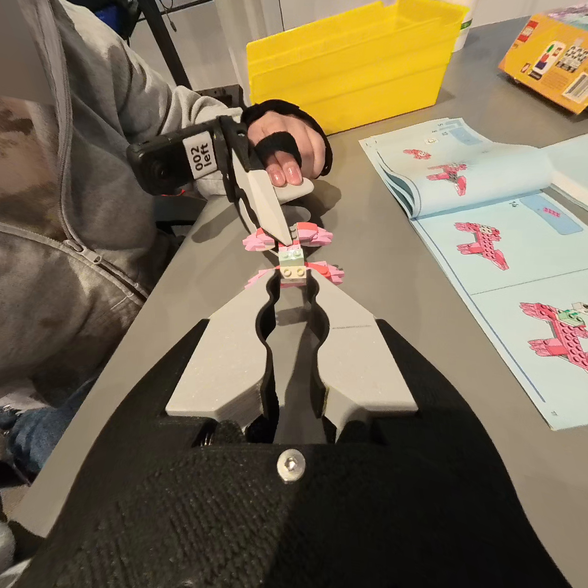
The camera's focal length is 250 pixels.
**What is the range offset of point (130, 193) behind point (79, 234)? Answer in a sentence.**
The depth of point (130, 193) exceeds that of point (79, 234) by 46 millimetres.

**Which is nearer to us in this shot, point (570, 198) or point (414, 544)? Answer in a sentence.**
Point (570, 198) and point (414, 544) differ in depth, and the closer of them is point (414, 544).

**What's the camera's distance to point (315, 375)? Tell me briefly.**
The image puts point (315, 375) at a depth of 75 millimetres.

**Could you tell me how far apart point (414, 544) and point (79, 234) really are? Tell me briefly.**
The 3D distance between point (414, 544) and point (79, 234) comes to 309 millimetres.

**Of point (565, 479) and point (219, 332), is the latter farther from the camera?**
no

